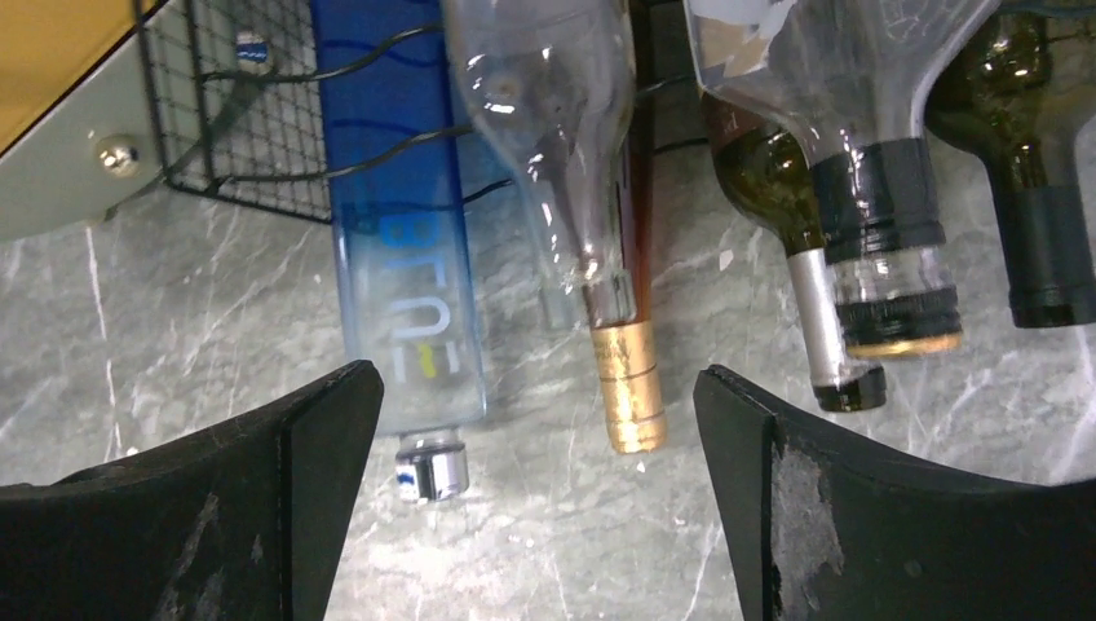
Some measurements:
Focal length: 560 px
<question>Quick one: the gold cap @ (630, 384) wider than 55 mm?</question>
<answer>nope</answer>
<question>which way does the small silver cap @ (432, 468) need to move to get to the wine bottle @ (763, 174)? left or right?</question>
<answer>right</answer>
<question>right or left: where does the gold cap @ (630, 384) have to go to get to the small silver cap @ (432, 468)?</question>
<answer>left</answer>
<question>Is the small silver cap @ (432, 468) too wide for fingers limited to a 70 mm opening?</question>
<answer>nope</answer>
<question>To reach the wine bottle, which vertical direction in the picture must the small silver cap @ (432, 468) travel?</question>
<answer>up</answer>
